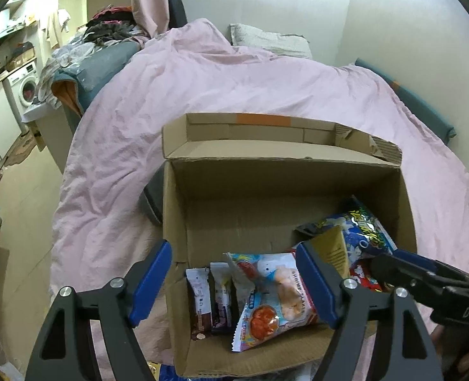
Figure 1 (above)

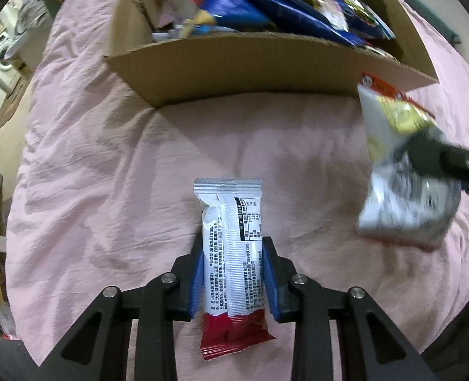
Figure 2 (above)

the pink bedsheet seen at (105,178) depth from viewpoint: 129 millimeters
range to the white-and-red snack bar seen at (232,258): 99 millimeters
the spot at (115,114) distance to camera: 141 millimeters
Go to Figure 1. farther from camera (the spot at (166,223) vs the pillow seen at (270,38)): The pillow seen at (270,38)
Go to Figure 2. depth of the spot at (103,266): 113 millimeters
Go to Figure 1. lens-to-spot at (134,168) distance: 326 millimeters
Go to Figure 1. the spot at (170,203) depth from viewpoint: 151 millimeters
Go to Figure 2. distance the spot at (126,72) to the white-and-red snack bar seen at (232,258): 139 millimeters
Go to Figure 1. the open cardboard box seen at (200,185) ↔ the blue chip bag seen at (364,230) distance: 197 millimeters
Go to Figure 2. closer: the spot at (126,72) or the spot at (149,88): The spot at (126,72)
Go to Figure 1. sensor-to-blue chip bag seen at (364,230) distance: 193 millimeters
